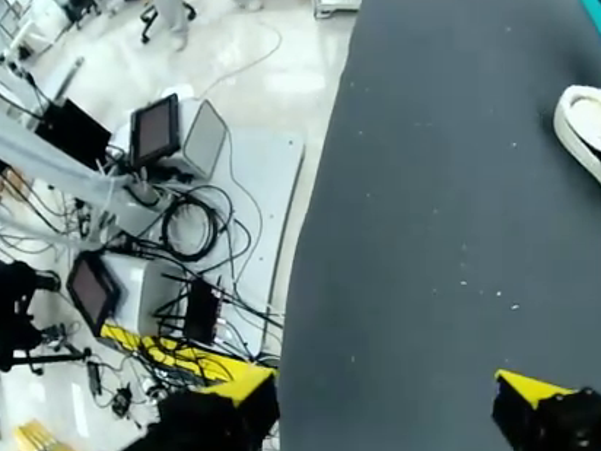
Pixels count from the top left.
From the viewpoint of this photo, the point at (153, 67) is 1559 mm away.
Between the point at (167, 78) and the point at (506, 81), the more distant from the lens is the point at (167, 78).
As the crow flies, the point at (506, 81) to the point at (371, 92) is 184 mm.
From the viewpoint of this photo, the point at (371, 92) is 329 mm away.
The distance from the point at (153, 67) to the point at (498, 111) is 1918 mm.
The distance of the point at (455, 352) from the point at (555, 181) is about 228 mm.
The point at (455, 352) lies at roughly 239 mm from the camera.
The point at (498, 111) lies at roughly 292 mm from the camera.
